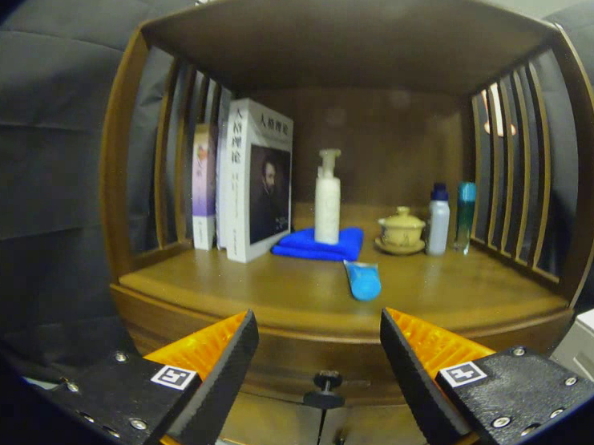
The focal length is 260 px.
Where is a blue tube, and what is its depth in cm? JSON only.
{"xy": [362, 280], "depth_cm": 25.4}
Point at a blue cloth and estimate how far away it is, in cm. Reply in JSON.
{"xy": [314, 249], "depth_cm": 39.8}
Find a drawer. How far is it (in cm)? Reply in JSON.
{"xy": [309, 366], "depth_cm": 19.5}
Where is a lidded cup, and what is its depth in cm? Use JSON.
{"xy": [401, 230], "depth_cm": 39.7}
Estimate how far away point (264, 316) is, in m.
0.216
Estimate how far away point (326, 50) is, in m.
0.334
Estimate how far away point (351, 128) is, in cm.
52.1
